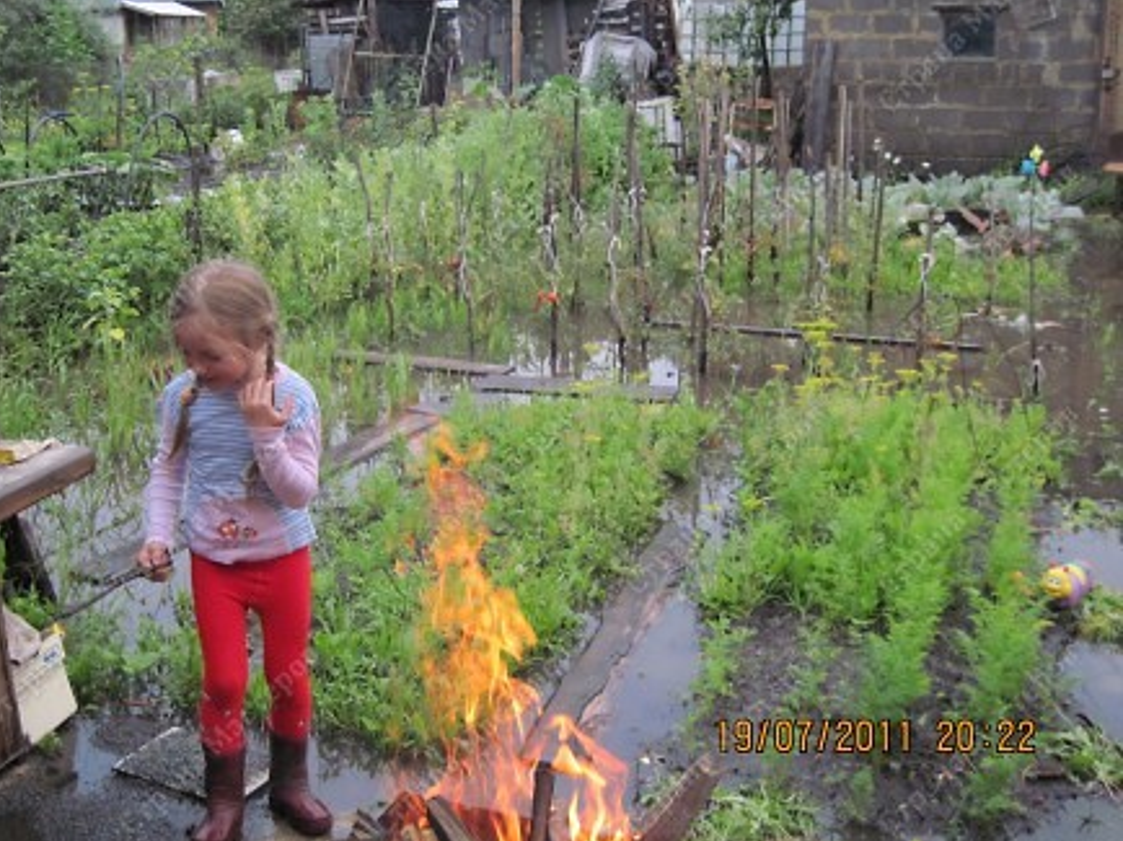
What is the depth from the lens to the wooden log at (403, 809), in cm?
350.6
